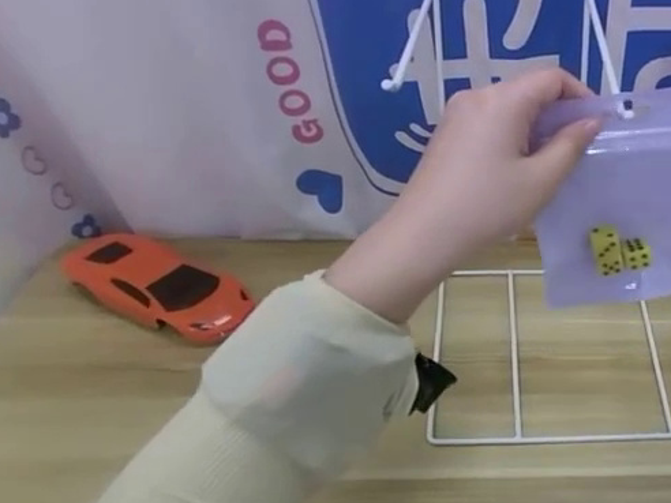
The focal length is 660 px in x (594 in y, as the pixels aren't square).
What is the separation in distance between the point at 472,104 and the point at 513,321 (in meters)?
0.331

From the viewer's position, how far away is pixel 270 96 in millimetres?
604

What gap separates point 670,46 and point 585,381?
0.307 metres

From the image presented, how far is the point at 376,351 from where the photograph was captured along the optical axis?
10.48 inches

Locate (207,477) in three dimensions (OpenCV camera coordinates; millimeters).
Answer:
(-46, 93, 262)

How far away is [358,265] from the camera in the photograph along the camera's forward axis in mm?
278

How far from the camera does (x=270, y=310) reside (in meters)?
0.280

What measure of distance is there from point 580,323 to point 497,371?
95 millimetres

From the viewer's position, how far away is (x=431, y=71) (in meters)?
0.523

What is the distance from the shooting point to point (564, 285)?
1.182 feet

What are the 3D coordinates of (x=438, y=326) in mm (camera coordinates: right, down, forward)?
(86, 73, 584)

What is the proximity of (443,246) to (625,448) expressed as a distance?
293 millimetres

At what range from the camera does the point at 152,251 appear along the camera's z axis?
2.184 feet

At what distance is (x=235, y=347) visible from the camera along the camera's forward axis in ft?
0.932

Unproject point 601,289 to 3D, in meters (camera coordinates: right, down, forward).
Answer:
(0.150, 0.023, 0.361)

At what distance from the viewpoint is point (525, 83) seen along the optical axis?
277mm
